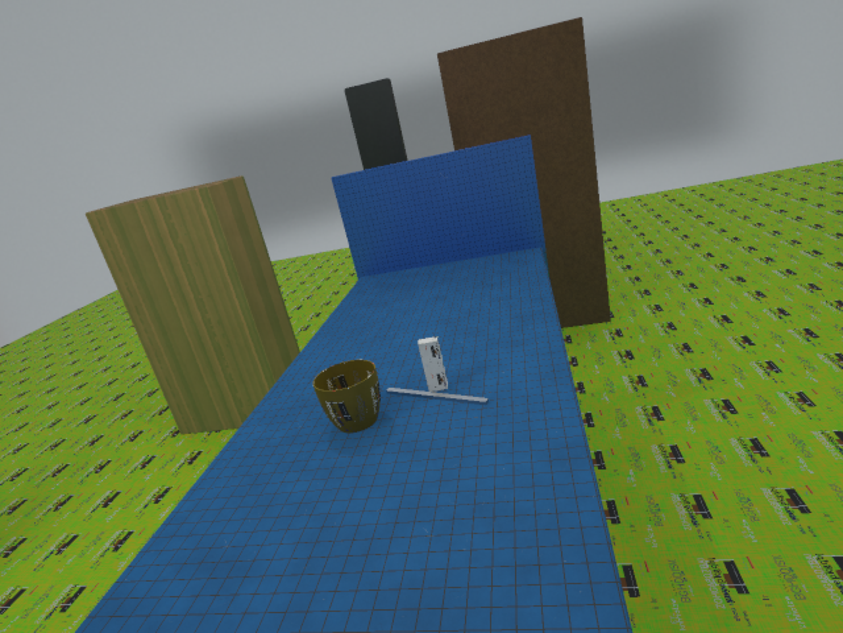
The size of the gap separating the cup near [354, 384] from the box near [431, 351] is 3 inches.
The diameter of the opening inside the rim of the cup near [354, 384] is 4 inches.
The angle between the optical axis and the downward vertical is 70 degrees.
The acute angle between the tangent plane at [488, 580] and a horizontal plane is 0 degrees.
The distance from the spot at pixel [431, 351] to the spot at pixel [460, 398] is 4 inches.
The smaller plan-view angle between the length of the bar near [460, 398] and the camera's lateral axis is 31 degrees.
